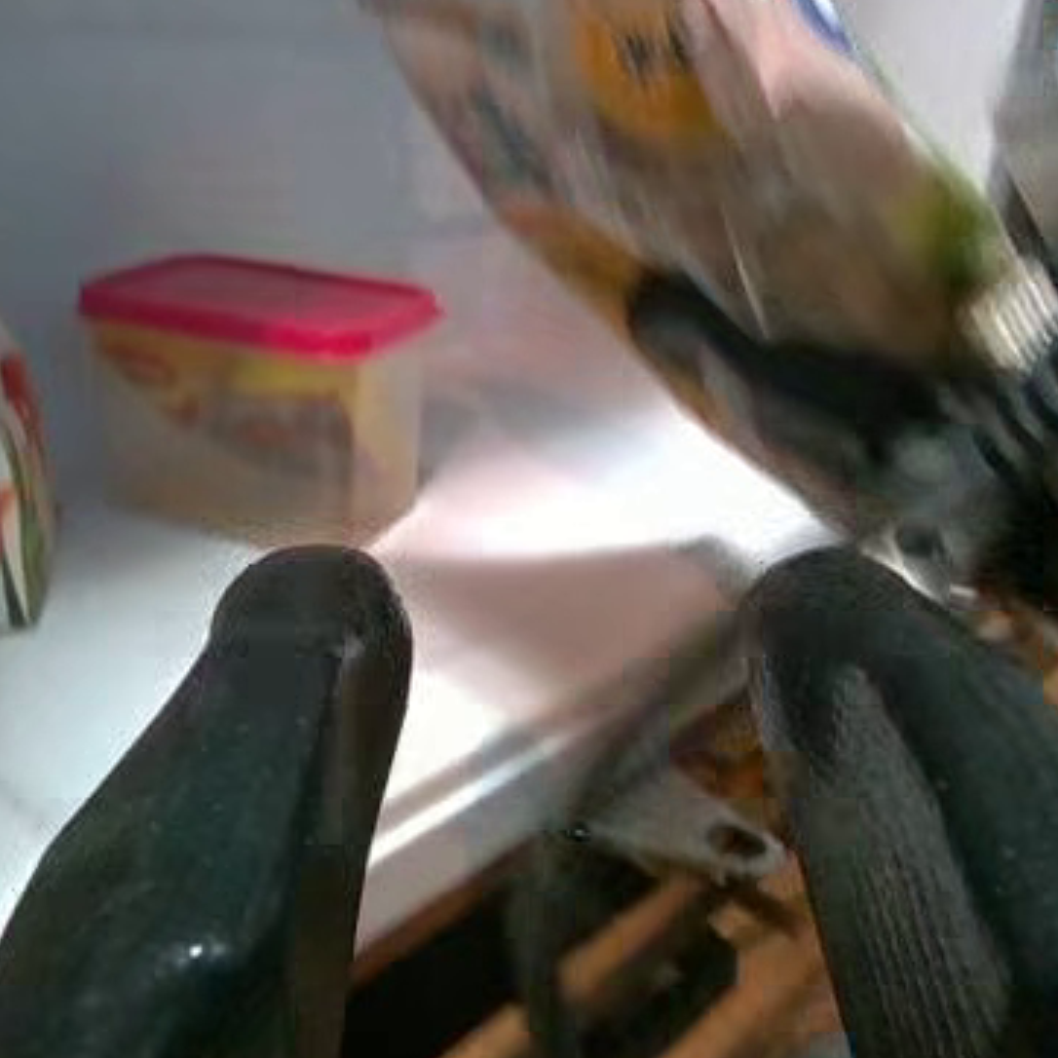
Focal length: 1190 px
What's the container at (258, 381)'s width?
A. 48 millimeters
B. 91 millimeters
B
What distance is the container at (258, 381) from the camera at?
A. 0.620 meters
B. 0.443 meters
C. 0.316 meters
C
